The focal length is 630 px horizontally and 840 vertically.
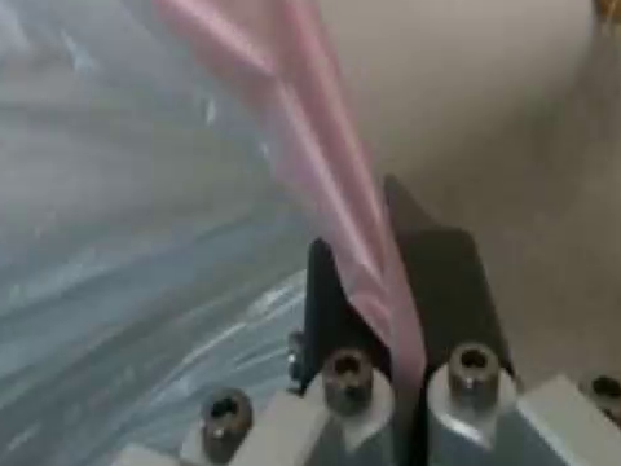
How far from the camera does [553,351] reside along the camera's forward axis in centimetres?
47.9

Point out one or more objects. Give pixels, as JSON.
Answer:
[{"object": "trash can", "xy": [440, 8]}]

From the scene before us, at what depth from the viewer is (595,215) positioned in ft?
1.548

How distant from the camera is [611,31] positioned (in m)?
0.493

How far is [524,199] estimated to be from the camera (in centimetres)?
52.1
